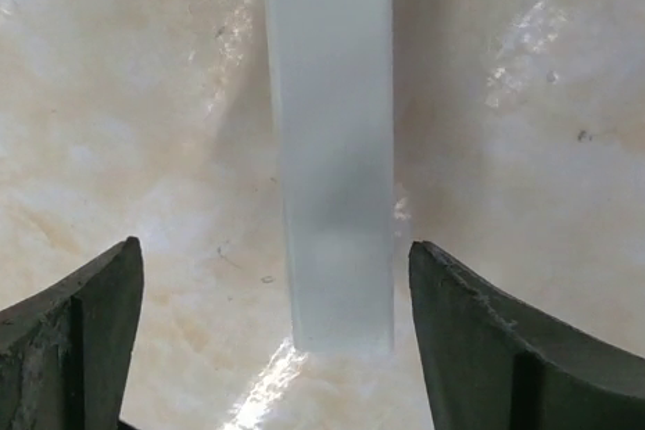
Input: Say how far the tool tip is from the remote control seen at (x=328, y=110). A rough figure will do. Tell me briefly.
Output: I'd put it at 4 centimetres.
